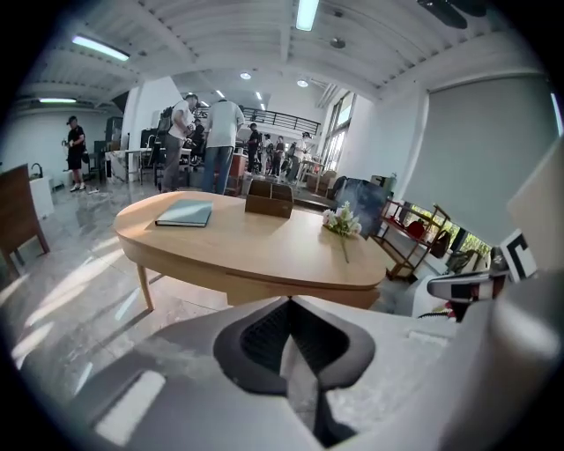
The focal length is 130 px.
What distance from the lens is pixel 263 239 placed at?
36.5cm

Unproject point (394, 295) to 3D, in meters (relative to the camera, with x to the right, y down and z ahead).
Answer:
(0.895, 0.546, 0.840)

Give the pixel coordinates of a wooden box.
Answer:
[270,198]

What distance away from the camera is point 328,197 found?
2.814 metres

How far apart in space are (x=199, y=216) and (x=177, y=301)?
0.489 m

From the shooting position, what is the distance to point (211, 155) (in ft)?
4.825

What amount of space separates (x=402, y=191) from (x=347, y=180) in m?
0.770

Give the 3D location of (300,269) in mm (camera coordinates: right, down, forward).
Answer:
(33, 89, 286)

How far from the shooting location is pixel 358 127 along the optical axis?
2343 millimetres

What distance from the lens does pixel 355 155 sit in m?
2.424

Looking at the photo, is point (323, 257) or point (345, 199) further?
point (345, 199)

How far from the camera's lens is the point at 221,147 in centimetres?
148.0

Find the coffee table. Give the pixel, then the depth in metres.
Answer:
(263,250), 0.317 metres

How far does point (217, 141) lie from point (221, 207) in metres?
1.496

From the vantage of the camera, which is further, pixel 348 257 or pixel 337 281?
pixel 348 257

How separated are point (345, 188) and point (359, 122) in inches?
79.41

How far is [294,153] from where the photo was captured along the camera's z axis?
3.222m

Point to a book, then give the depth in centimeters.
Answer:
(185, 215), 34.7 centimeters

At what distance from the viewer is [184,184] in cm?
232.3

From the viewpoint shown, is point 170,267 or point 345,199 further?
point 345,199
